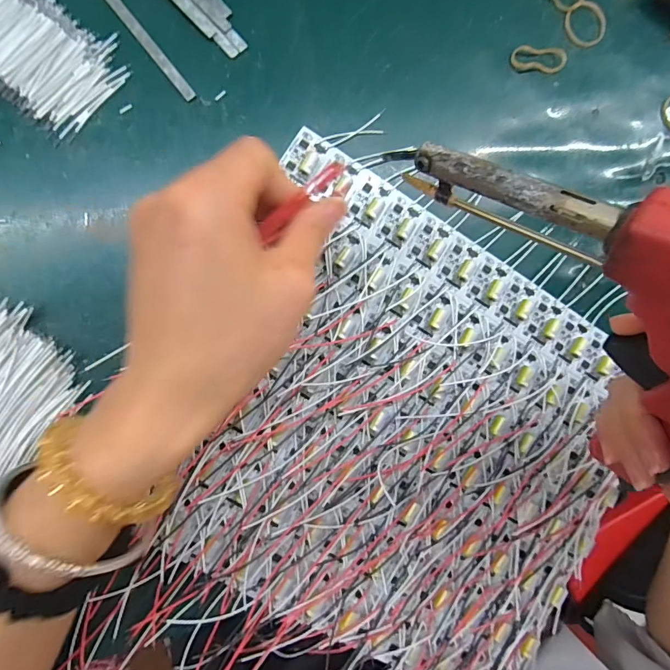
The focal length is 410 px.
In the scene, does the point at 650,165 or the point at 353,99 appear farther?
the point at 650,165

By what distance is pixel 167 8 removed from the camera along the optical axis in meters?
0.227

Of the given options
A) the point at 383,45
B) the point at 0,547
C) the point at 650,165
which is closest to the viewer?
the point at 0,547

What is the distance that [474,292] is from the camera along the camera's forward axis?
25.6cm

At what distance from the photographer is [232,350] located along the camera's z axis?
0.142 meters

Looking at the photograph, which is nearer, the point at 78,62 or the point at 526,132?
the point at 78,62

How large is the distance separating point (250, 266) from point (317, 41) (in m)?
0.189

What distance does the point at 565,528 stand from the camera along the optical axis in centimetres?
26.3

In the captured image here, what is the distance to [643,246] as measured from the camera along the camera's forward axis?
0.128 meters

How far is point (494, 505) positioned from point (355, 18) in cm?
31.3

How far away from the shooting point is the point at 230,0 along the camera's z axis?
0.233m

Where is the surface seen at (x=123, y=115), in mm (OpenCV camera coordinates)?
(-118, -123, 226)

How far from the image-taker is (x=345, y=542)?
238 millimetres

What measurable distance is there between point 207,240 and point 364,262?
4.91 inches

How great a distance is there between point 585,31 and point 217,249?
1.010ft

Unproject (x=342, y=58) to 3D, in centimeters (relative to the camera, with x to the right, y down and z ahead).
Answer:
(0.5, -17.0, 24.6)

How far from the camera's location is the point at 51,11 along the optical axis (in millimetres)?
216

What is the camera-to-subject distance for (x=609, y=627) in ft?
1.097

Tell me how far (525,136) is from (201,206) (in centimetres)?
23.3

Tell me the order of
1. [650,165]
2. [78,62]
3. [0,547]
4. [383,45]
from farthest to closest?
[650,165] → [383,45] → [78,62] → [0,547]

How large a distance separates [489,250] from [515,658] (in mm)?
253

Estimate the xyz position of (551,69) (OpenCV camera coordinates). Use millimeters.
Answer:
(145, -178, 266)

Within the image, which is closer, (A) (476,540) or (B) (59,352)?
(B) (59,352)
